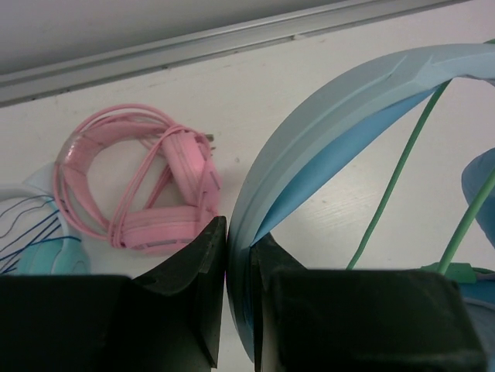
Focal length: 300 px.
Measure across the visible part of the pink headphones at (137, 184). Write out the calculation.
Actual span ≈ 16.8 cm
Edges: (111, 244), (168, 117)
Span in the image = √((168 - 111)² + (244 - 117)²) = 139 px
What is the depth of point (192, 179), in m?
0.33
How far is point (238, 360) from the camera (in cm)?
40.6
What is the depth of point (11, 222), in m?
0.39
